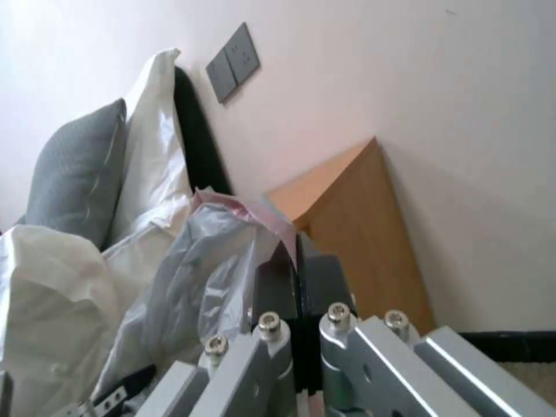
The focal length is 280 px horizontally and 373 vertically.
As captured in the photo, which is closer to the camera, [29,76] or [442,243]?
[442,243]

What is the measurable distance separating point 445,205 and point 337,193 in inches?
11.09

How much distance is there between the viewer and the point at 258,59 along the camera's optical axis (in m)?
0.716

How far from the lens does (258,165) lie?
2.700 ft

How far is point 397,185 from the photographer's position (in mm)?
614

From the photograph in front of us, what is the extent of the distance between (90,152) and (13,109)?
1126mm

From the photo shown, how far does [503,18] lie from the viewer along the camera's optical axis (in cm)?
43.8

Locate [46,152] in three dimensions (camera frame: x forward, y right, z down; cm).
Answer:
(74.1, -62.2, -11.8)

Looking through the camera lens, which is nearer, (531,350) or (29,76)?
(531,350)

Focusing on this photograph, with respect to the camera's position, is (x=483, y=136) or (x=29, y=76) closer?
(x=483, y=136)

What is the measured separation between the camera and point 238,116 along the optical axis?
0.809 meters

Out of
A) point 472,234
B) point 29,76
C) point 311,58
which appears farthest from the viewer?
point 29,76

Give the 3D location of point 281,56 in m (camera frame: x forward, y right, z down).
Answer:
(0.679, 0.005, -0.280)

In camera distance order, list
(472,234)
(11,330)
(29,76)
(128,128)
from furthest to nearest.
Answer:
(29,76)
(128,128)
(472,234)
(11,330)

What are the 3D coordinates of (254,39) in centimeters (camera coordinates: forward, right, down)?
(70.6, -6.2, -32.5)

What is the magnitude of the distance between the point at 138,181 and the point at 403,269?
2.275 feet

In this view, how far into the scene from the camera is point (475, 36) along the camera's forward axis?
1.520 feet

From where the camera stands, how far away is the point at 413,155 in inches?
22.68

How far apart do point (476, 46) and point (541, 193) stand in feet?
0.725

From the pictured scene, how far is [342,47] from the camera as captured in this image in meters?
0.592

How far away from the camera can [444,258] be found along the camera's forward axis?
602mm

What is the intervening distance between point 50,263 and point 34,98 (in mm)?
1263

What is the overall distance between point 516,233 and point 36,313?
83.9 centimetres
